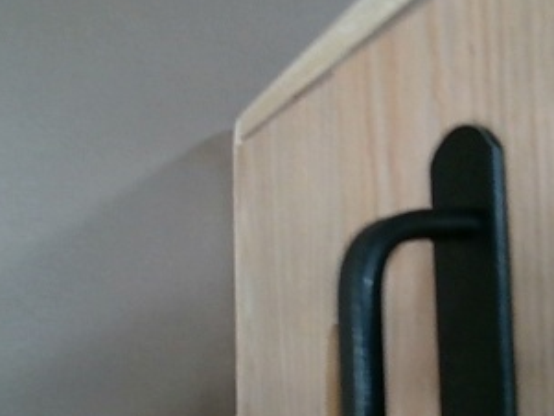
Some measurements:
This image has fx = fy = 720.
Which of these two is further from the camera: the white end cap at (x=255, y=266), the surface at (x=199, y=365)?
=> can't see any white end cap
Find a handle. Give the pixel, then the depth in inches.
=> (x=363, y=411), 5.9 inches
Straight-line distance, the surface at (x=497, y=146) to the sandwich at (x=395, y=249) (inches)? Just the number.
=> sandwich not visible
